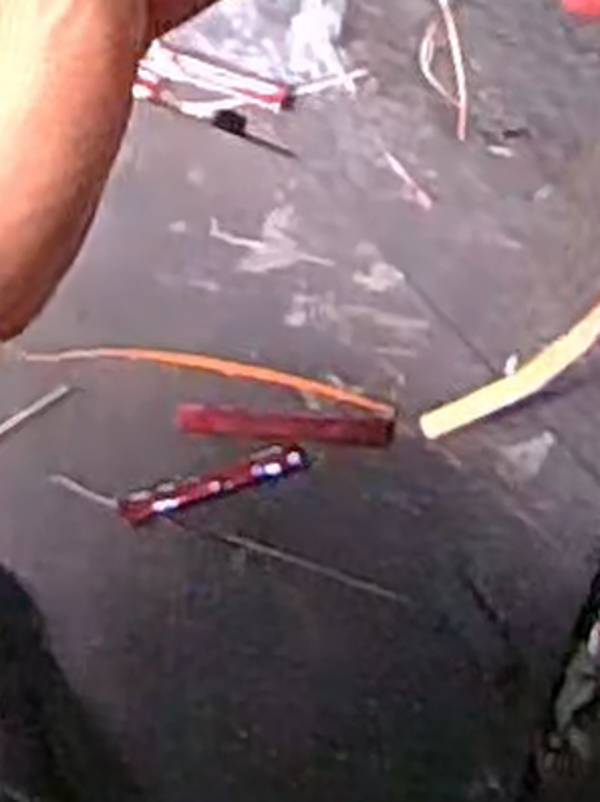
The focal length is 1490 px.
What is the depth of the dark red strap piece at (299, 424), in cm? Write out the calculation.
Edges: (176, 418), (394, 432)
Actual size ≈ 10.7 cm
Size in pixels = √((394 - 176)² + (432 - 418)²) = 218 px
Distance from the camera = focal length · actual size / size in pixels = 1490 · 10.7 / 218 = 73.1 cm
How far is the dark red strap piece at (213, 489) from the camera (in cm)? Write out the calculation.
Edges: (120, 513), (306, 452)
Actual size ≈ 9.6 cm
Size in pixels = √((306 - 120)² + (513 - 452)²) = 196 px
Distance from the camera = focal length · actual size / size in pixels = 1490 · 9.6 / 196 = 73.0 cm
